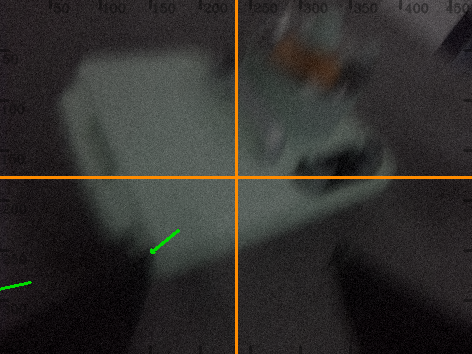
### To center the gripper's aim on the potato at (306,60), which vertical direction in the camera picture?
up

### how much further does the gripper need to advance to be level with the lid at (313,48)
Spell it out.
thirty-two centimetres

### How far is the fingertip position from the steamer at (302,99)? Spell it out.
twenty-eight centimetres

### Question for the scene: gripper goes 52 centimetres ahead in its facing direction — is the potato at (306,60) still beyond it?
no

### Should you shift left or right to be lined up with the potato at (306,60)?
right

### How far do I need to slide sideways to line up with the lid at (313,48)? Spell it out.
eight centimetres right

